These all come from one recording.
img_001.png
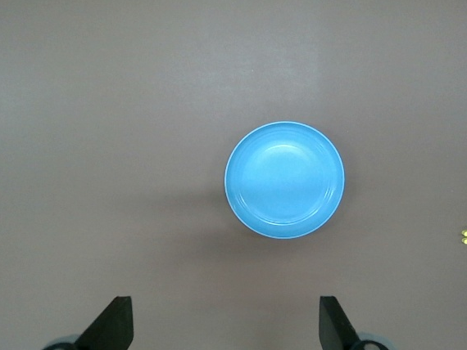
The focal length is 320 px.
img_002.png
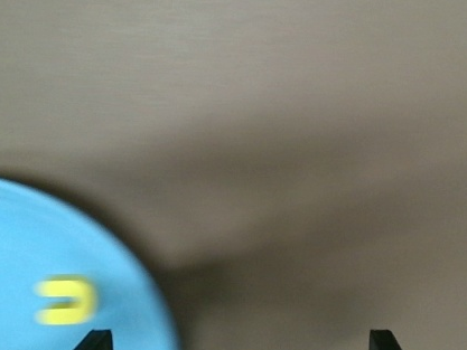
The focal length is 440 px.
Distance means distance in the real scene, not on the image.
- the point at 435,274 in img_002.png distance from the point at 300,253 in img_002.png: 7.8 centimetres
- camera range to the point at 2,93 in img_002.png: 20.9 centimetres
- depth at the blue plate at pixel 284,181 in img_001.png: 53.7 centimetres
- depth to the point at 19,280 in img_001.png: 59.9 centimetres
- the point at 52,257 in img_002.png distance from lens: 21.5 centimetres
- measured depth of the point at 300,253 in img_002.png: 22.8 centimetres
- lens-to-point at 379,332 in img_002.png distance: 14.0 centimetres
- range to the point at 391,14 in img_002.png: 20.6 centimetres
